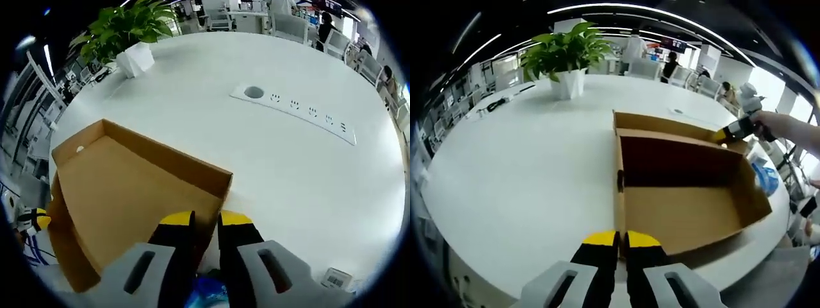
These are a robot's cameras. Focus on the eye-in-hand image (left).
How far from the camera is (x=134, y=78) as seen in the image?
0.42 m

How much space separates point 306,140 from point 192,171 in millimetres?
184

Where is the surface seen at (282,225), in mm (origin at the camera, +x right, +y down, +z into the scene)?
(97, 93, 132)

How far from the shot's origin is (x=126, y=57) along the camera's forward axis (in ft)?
1.07

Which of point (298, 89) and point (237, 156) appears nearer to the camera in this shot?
point (237, 156)

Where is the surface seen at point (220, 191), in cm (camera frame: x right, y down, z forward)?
(1.6, 4.6, 14.9)

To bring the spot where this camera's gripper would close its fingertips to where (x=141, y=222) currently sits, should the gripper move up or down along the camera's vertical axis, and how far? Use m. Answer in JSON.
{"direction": "down", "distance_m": 0.029}

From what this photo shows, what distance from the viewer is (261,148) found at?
0.19m

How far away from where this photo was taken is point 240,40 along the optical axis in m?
0.42

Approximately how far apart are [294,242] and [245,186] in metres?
0.11

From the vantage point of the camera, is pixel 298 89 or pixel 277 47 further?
pixel 277 47

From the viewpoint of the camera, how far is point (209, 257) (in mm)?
131

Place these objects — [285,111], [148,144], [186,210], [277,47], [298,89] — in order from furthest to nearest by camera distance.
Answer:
[277,47] > [298,89] > [285,111] > [148,144] > [186,210]

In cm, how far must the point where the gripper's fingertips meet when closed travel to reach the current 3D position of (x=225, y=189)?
2.3

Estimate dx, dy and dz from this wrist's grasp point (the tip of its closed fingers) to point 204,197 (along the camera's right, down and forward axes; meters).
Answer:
(-0.013, -0.001, 0.027)

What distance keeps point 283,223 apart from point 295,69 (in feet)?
1.29

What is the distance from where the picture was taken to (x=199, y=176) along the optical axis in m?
0.15

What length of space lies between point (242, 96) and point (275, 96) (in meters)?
0.07

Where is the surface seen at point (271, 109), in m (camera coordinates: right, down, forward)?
(0.119, -0.077, 0.218)

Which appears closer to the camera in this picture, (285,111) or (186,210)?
(186,210)

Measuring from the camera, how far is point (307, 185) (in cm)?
14.6

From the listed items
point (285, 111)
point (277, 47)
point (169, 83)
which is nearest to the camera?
point (285, 111)

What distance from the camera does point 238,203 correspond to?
0.522ft

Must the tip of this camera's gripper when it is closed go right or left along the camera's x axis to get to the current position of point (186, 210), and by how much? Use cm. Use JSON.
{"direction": "left", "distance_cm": 3.4}

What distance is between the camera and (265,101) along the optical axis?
0.23 metres

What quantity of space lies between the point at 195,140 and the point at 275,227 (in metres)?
0.17

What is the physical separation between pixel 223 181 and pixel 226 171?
0.01m
